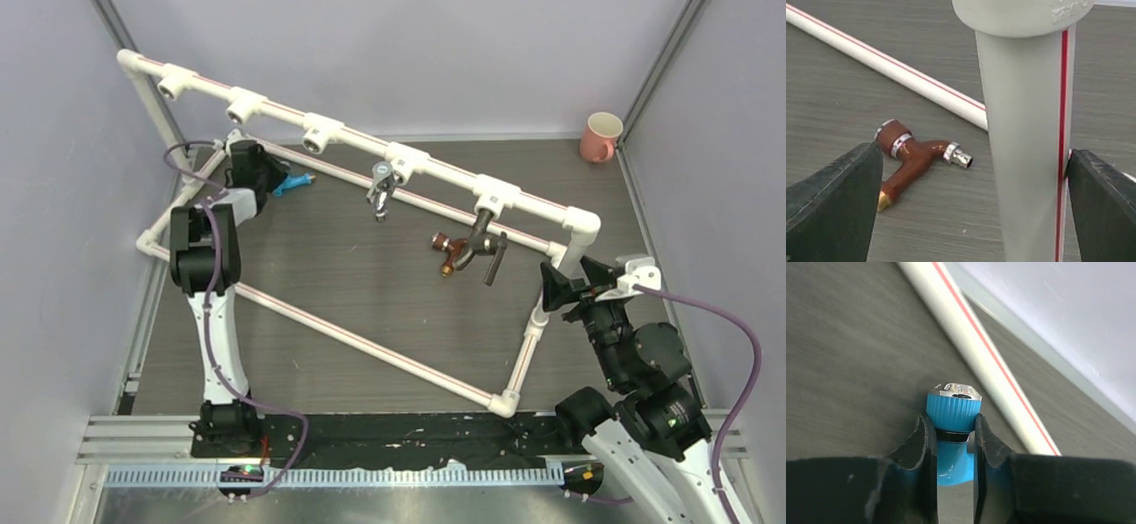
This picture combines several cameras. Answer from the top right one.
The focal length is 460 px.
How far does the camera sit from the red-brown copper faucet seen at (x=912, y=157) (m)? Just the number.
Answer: 0.495
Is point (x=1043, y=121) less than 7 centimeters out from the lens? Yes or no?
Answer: no
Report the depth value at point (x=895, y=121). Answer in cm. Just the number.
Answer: 51.9
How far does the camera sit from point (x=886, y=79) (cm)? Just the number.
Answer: 61.7
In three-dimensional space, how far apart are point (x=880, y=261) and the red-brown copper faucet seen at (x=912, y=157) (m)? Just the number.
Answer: 0.110
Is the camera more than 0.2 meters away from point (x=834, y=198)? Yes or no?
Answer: no
